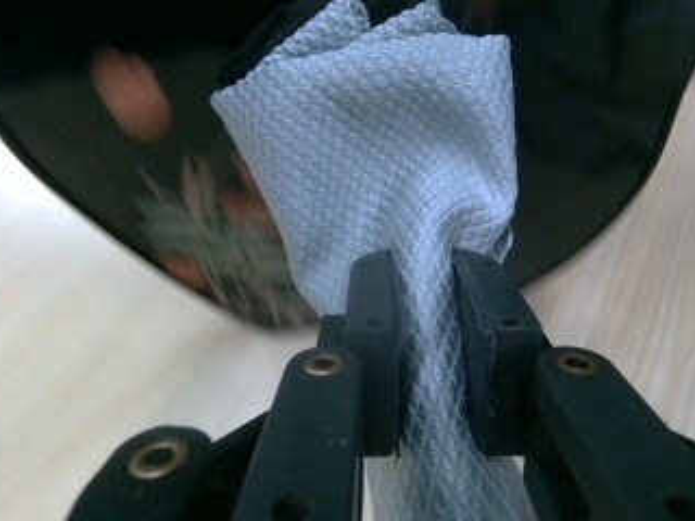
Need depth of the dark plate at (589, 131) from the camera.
Its depth is about 14.2 cm.
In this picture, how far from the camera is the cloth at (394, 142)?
Close to 9.1 cm.
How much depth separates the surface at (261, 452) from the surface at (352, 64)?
3.1 cm farther.
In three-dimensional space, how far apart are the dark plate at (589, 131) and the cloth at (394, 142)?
About 8.5 cm, straight-line.
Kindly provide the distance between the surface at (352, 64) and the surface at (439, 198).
My estimate is 3.0 cm.
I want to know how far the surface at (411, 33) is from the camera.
Somewhere near 8.8 cm.
